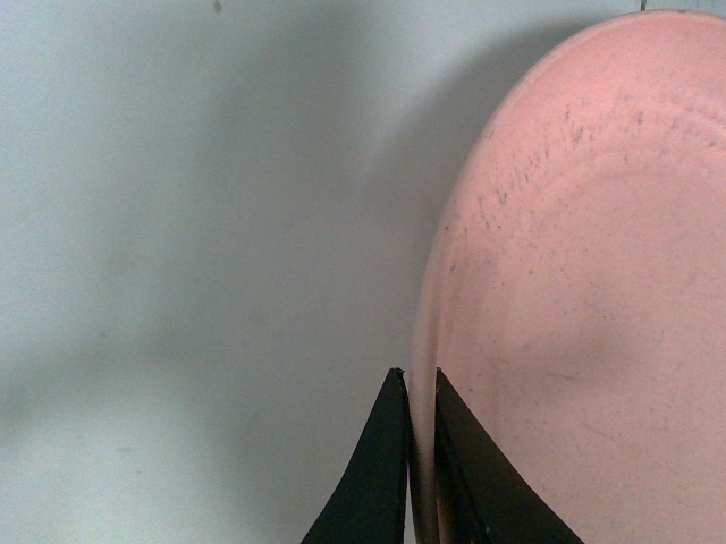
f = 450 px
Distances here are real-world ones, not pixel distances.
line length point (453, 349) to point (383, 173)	2 inches
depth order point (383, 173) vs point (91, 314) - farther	point (383, 173)
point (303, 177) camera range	5 inches
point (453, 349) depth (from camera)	5 inches
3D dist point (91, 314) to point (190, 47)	3 inches
